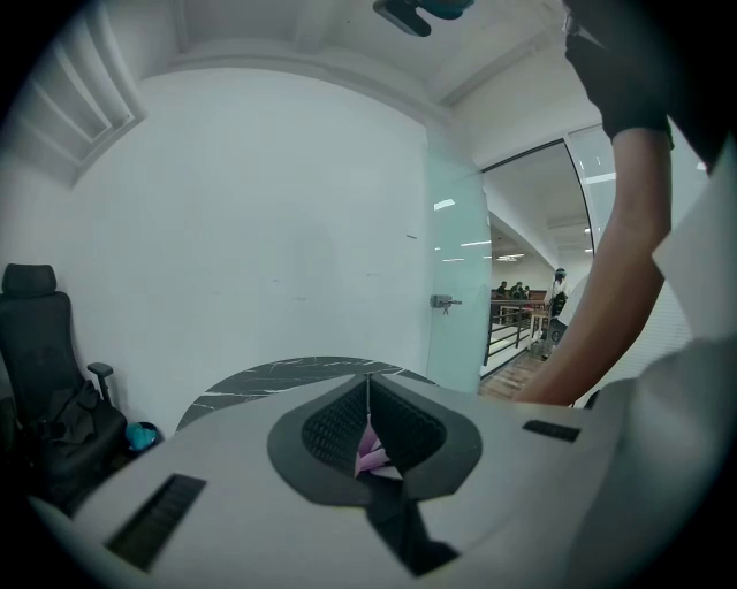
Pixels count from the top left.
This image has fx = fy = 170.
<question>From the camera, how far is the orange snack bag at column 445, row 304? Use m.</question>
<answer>I can't answer that: there isn't an orange snack bag in the photo.</answer>
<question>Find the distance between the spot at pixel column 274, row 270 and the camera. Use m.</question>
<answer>About 0.729m.</answer>
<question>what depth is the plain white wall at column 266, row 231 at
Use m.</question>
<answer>Around 0.702m.</answer>
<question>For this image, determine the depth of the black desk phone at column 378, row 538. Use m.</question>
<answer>I can't tell, because I don't see any black desk phone.</answer>
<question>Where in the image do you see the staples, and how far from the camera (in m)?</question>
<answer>I can't tell, because I don't see any staples.</answer>
